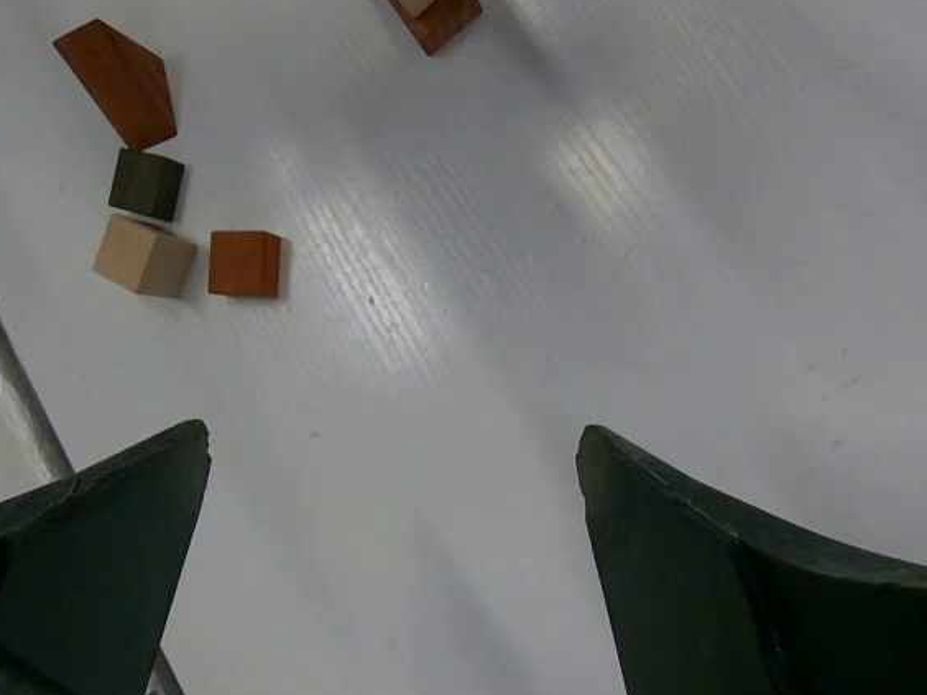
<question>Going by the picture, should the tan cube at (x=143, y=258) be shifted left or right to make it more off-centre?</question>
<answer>Left</answer>
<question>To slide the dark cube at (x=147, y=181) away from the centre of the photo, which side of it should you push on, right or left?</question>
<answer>Right</answer>
